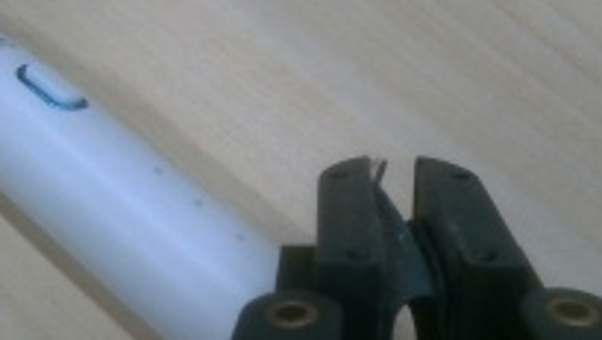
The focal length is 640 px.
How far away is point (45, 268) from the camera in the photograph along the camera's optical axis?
136 millimetres

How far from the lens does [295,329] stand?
0.217 ft

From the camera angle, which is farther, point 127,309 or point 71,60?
point 71,60

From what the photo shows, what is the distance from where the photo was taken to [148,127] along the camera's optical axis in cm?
14.7

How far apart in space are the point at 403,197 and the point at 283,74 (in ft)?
0.134

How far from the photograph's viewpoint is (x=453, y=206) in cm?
8.5

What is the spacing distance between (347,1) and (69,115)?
75 millimetres

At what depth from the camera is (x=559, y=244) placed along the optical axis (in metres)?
0.132

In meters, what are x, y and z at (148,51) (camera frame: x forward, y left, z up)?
(0.154, 0.036, 0.028)

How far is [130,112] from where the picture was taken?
14.9 centimetres

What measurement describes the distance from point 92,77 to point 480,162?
0.092 m

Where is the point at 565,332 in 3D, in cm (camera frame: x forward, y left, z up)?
(6.3, -2.7, -1.6)

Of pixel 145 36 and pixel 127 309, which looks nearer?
pixel 127 309

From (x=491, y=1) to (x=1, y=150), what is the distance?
114 millimetres

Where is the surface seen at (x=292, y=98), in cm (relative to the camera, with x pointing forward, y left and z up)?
(14.8, 0.2, 1.7)

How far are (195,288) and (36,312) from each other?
0.179 ft

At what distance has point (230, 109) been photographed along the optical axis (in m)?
0.148

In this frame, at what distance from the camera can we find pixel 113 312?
13.2cm

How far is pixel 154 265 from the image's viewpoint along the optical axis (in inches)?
3.82

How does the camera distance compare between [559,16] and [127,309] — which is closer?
[127,309]

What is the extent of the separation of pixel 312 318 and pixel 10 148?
6.6 centimetres
